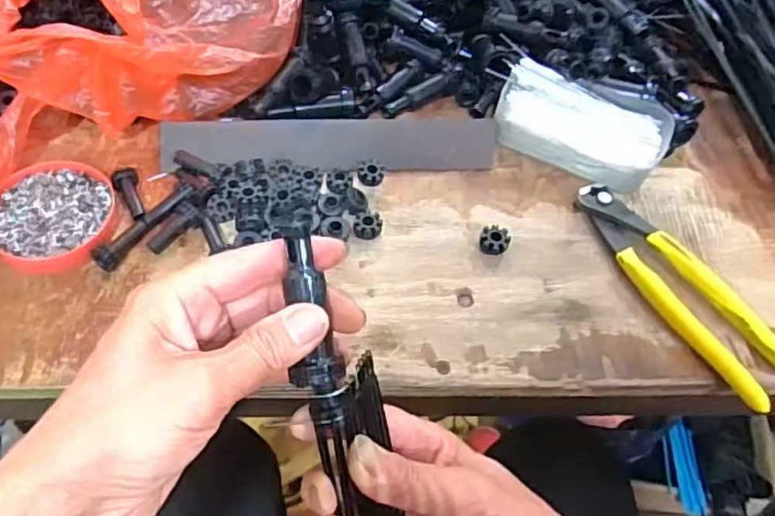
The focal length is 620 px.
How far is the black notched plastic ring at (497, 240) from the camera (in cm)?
41.3
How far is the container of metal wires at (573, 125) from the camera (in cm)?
46.4
